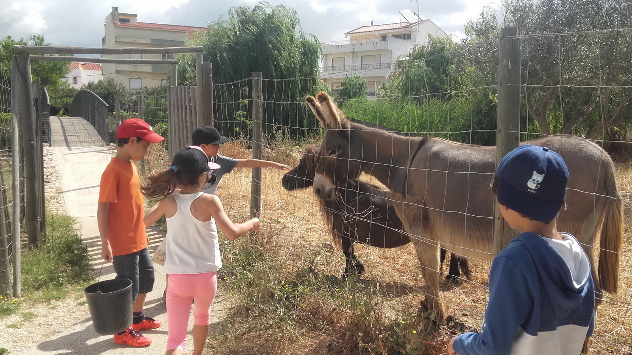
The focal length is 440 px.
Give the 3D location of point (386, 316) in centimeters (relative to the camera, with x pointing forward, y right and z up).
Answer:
(329, 53, -105)

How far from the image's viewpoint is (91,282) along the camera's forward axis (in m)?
4.96

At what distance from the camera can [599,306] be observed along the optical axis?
12.0 feet

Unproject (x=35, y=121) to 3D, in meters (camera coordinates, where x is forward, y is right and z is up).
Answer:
(6.48, -4.15, 0.83)

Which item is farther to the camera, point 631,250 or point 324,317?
point 631,250

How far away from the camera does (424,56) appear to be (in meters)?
25.3

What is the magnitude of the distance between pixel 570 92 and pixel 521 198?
10.1 meters

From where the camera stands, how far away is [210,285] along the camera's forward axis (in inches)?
111

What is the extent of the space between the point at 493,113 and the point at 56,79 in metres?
45.7

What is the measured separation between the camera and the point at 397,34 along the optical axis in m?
66.8

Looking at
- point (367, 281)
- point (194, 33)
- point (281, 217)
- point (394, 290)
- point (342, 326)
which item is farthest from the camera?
point (194, 33)

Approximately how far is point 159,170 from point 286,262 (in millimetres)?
5724

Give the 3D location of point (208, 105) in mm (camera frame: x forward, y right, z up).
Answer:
(5301, -1305, 879)

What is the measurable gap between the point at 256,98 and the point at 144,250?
203cm

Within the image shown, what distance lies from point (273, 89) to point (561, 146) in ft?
50.3

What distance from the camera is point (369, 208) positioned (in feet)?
15.3

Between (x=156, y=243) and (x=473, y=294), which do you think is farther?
(x=156, y=243)

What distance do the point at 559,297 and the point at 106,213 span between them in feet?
9.97

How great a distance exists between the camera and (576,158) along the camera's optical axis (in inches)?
104

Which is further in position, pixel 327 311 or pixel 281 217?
pixel 281 217

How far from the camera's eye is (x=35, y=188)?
5.93m

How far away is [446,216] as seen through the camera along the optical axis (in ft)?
10.7

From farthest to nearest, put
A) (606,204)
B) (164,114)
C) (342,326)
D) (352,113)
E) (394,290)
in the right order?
(164,114), (352,113), (394,290), (342,326), (606,204)
